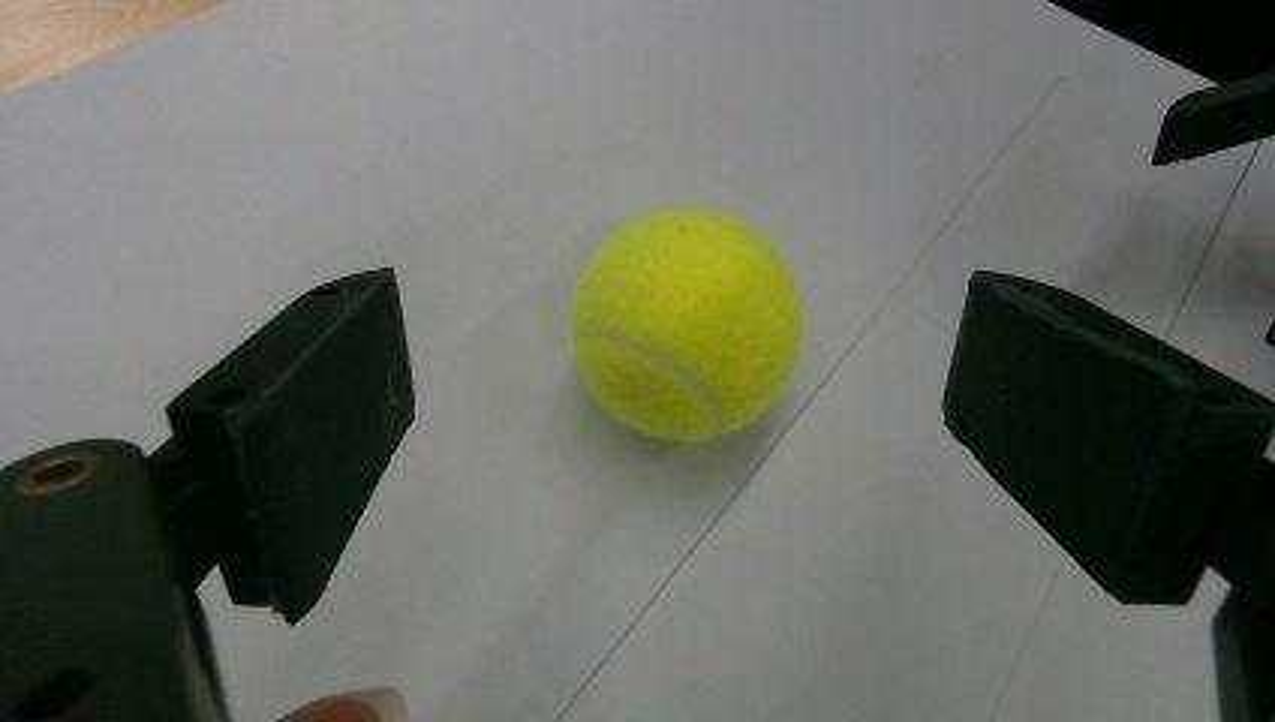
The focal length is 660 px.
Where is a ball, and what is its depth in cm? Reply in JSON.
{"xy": [687, 320], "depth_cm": 16.3}
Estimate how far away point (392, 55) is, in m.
0.28
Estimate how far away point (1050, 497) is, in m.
0.08
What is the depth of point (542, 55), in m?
0.29
